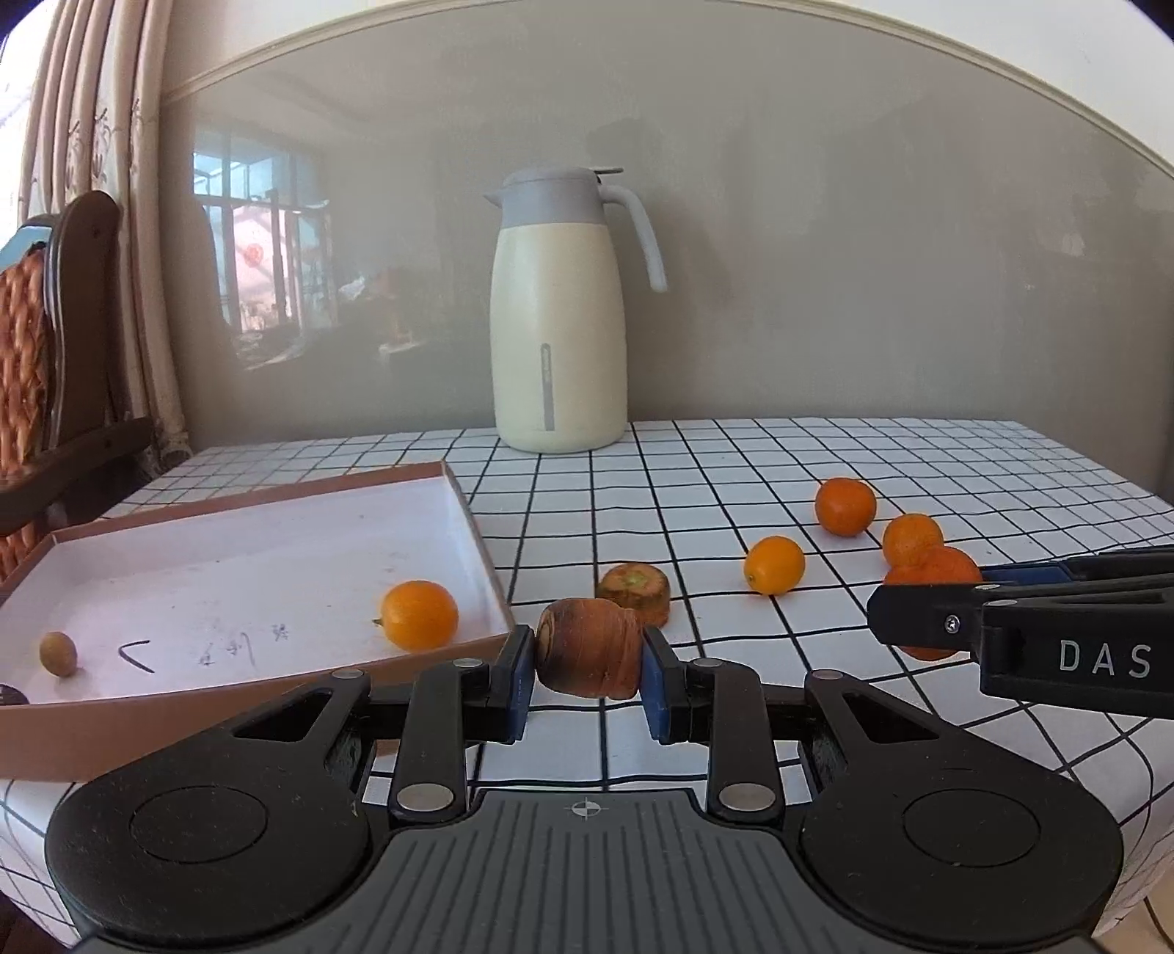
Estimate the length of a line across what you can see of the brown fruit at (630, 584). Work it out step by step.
True size: about 3.5 cm
Edge pixels: (609, 571), (669, 608)
Size in the image = sqrt((669 - 609)^2 + (608 - 571)^2) = 70 px
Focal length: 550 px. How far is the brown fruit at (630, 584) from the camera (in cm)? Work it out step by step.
Distance from the camera = focal length * true size / size in the image = 550 * 3.5 / 70 = 27.5 cm
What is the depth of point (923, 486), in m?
0.41
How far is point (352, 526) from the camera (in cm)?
35.2
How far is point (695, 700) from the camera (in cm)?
10.0
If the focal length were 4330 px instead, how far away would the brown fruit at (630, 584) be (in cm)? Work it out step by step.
Distance from the camera = focal length * true size / size in the image = 4330 * 3.5 / 70 = 216.5 cm
